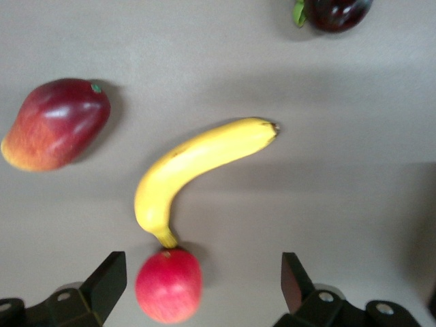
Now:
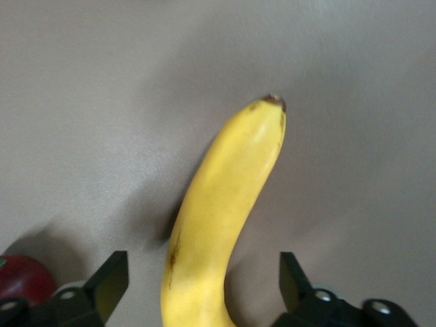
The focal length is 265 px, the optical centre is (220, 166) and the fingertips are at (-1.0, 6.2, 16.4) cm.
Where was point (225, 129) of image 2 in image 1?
[243, 121]
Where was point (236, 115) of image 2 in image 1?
[253, 120]
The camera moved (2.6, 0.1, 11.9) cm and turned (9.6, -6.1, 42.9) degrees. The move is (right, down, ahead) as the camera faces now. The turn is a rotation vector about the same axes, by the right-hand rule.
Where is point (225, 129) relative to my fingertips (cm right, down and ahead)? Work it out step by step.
Match in image 1: (243, 121)
Lens distortion: small
Corrected for the turn = (243, 121) rotated by (-9.6, 6.1, -42.9) degrees = (248, 148)
Parallax in x = 248 − 225 = 23 px
Pixels from centre = 248 − 220 = 28 px
Depth = (focal length × move right − pixels from centre × move ahead) ÷ parallax = (265 × 2.6 − 28 × 11.9) ÷ 23 = (689 − 333.2) ÷ 23 = 355.8 ÷ 23 = 15.5 cm
Right of the camera = (x − centre x) × depth ÷ focal length = (225 − 220) × 15.5 ÷ 265 = 0.3 cm
Down from the camera = (y − centre y) × depth ÷ focal length = (129 − 166) × 15.5 ÷ 265 = -2.2 cm
Offset = (right, down, depth) − fingertips = (0.3, -2.2, 15.5) − (-1.0, 6.2, 16.4) = (1.3, -8.4, -0.9) cm
Between the fingers? no
